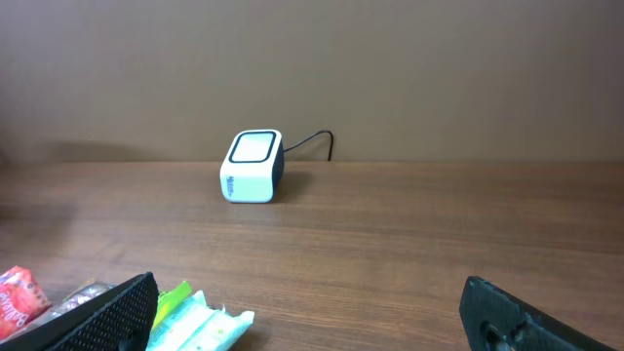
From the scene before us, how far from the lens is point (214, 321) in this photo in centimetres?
27.6

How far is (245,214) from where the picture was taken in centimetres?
49.1

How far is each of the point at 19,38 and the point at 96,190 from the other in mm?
386

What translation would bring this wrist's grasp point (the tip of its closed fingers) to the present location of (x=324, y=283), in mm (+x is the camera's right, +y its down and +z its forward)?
(17, 84, 251)

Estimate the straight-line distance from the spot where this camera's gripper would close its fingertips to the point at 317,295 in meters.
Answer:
0.254

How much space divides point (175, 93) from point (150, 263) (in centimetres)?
38.7

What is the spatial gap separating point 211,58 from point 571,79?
2.026 ft

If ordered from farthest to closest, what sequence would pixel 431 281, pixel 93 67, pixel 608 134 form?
1. pixel 93 67
2. pixel 608 134
3. pixel 431 281

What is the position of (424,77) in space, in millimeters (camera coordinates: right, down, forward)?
(198, -166, 539)

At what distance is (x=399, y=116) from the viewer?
0.579 m

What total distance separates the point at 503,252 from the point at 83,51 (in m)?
0.835

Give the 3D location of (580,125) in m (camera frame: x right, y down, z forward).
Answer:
(0.451, -0.082, 0.520)

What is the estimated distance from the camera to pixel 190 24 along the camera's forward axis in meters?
0.585

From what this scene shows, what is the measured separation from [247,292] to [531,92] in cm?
53.4

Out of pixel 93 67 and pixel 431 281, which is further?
pixel 93 67

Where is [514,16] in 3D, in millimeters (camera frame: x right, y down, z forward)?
(309, -238, 471)

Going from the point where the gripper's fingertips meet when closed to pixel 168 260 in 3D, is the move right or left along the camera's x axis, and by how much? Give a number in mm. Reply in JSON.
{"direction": "left", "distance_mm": 182}

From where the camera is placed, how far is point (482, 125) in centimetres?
55.4

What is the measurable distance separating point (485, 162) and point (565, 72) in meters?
0.179

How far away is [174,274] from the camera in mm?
383

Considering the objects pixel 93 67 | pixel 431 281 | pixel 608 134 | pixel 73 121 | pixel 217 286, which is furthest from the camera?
pixel 73 121

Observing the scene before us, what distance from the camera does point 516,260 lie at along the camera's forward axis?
34.8 centimetres

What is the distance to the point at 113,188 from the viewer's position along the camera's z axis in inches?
24.69

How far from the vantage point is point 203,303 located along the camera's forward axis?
29.7 centimetres

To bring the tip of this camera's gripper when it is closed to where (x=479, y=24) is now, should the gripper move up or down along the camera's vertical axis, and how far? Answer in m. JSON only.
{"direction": "up", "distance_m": 0.267}

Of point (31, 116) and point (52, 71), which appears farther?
point (31, 116)
